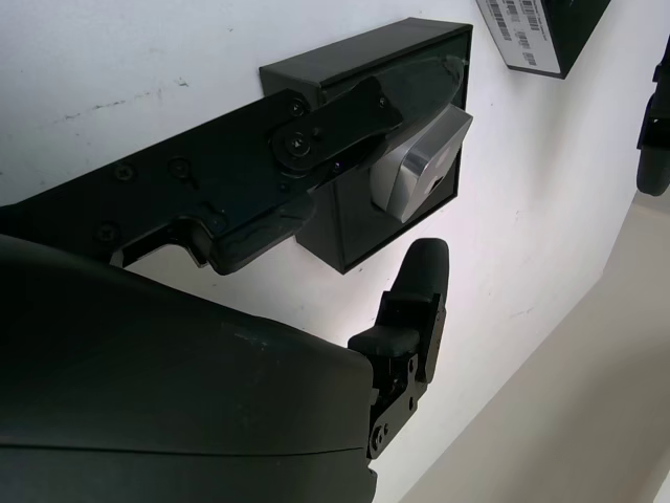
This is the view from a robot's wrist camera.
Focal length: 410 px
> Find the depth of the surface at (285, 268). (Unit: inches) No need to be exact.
9
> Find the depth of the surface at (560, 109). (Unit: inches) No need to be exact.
14
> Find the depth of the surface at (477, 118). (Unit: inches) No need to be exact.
11
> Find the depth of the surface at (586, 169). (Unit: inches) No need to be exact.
19
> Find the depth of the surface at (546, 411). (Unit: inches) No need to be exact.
36
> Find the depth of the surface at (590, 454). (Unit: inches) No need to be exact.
34
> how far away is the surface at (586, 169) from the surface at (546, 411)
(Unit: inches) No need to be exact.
26
